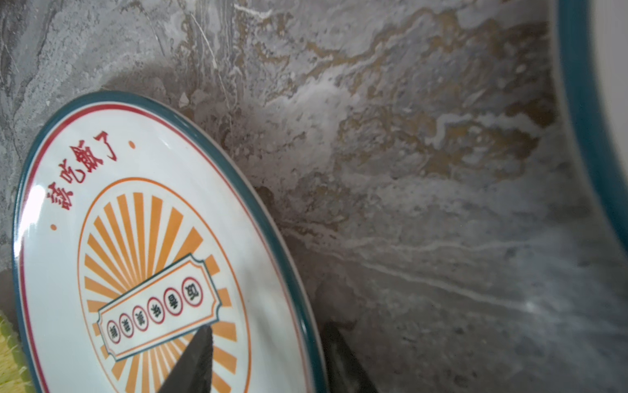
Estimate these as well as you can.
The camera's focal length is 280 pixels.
The distance from the camera to the point at <144, 250> is 12 cm.
Checking the point at <205, 256> against the point at <457, 125>, the one with less depth is the point at <457, 125>.
Of the point at <494, 301> and the point at <64, 327>, the lower depth value goes to the point at <494, 301>.
The distance from the camera to the point at <458, 102> comes out to 8 cm.
The camera is separated from the point at <361, 233> by 9 cm.
The distance separating the point at <361, 233> and the point at <458, 102> is roughly 4 cm.
The point at <64, 327> and the point at <144, 250> are 10 cm apart.
